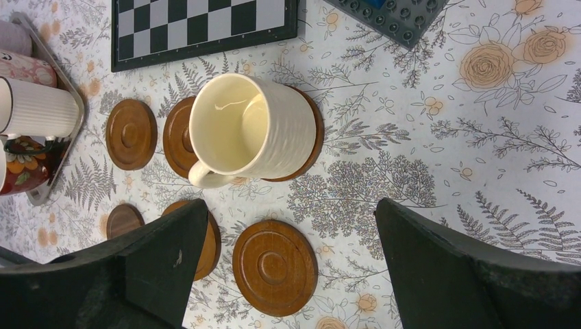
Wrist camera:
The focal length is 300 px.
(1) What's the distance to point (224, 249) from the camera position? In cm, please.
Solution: Maybe 38.3 centimeters.
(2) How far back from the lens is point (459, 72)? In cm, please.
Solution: Point (459, 72) sits about 26.3 centimeters away.
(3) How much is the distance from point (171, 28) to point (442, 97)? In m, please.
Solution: Somewhere around 0.347 meters.
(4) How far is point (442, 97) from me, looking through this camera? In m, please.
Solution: Approximately 0.269 meters.
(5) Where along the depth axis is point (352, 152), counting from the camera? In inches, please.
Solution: Somewhere near 12.1 inches.
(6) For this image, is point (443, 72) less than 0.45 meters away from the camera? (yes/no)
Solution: Yes
